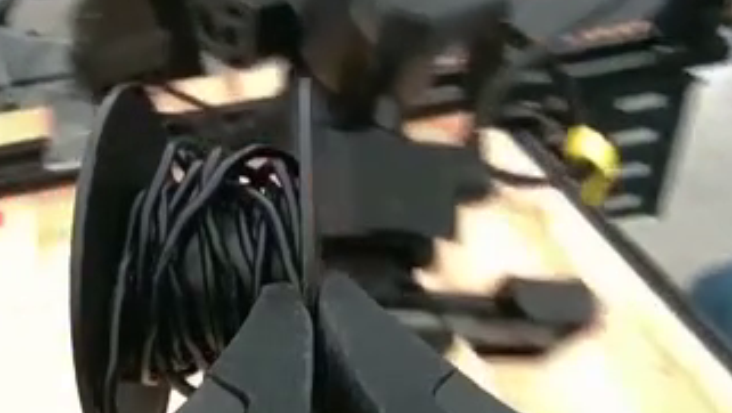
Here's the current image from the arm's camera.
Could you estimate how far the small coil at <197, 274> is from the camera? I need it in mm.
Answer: In camera coordinates, the small coil at <197, 274> has a depth of 121 mm.
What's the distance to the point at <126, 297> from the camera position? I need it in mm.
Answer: Looking through the camera, the point at <126, 297> is about 119 mm away.
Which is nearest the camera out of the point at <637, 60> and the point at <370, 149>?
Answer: Looking at the point at <637, 60> and the point at <370, 149>, what sits nearer the lens is the point at <370, 149>.
